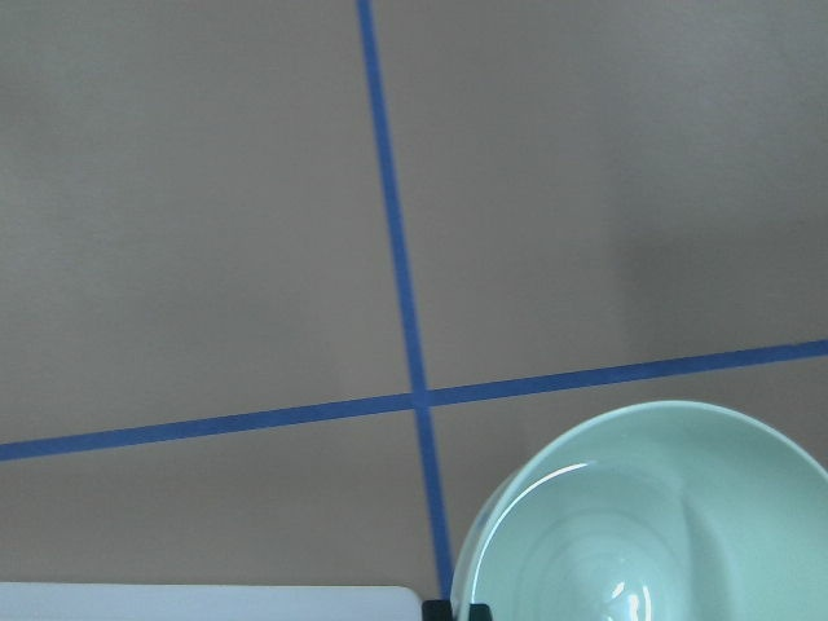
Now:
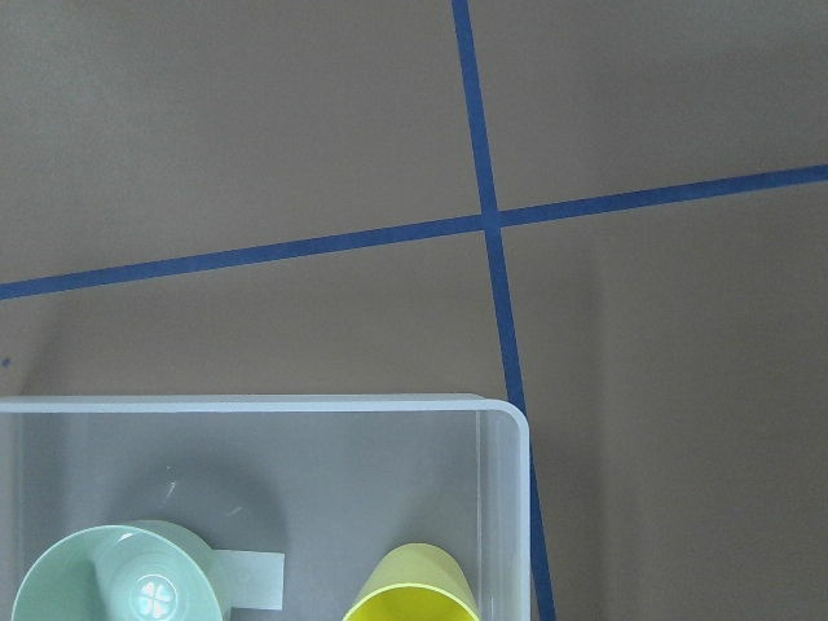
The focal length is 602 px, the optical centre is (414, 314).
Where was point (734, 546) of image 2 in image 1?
out of view
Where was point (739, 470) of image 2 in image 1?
out of view
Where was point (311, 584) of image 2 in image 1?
out of view
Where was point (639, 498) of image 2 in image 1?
out of view
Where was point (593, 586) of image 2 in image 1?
out of view
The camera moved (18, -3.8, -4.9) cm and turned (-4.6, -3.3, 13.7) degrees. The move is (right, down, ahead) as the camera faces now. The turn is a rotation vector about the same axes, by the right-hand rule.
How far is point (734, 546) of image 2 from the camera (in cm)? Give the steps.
Same point in image 1: out of view, so can't triangulate
Depth by eye ≈ 35.1 cm
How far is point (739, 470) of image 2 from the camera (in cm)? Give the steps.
Same point in image 1: out of view, so can't triangulate
Depth by eye ≈ 35.2 cm
